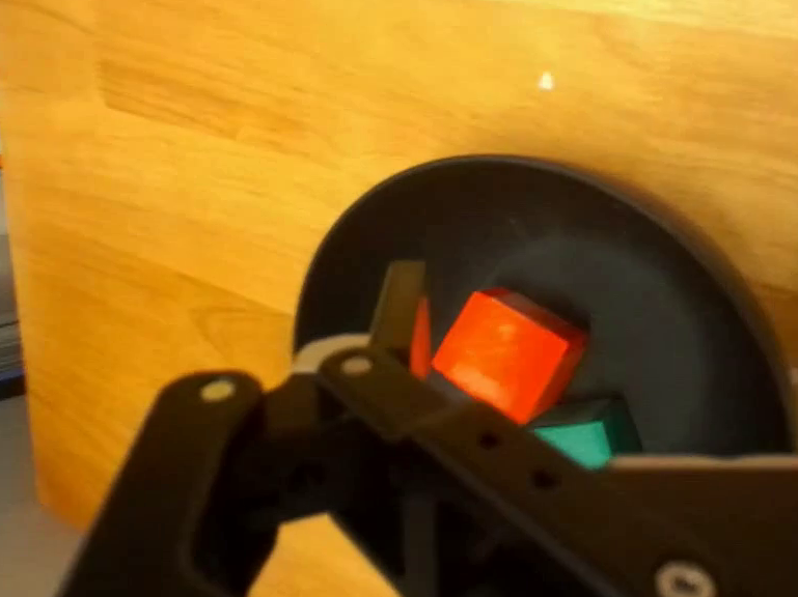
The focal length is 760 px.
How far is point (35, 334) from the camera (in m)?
0.532
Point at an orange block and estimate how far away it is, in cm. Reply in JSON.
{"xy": [508, 353], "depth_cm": 27.2}
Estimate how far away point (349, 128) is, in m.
0.335
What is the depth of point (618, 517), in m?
0.075
